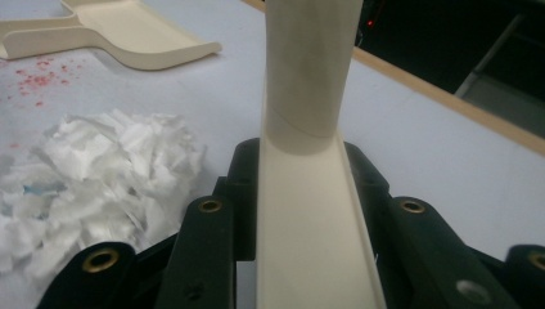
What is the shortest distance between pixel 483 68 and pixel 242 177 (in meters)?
1.615

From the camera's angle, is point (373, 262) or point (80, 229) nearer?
point (373, 262)

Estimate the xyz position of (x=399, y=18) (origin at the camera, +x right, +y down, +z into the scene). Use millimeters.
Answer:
(723, -771, 1580)

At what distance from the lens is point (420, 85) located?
40.2 cm

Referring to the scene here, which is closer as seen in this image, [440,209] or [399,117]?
[440,209]

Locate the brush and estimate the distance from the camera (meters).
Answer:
[309,213], 0.076 meters

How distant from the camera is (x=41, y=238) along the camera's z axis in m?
0.136

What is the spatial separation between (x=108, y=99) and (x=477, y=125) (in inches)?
14.85

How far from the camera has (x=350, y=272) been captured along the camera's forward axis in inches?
2.51

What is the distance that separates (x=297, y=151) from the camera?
93mm

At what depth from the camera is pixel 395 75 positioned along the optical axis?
0.405 m

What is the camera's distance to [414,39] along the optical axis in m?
1.530

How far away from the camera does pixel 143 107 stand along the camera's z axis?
226mm

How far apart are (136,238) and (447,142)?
0.286 m

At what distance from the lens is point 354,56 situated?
1.421 ft

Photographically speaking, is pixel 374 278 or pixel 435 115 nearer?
pixel 374 278

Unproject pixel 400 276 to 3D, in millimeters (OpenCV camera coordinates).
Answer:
(29, 28, 63)
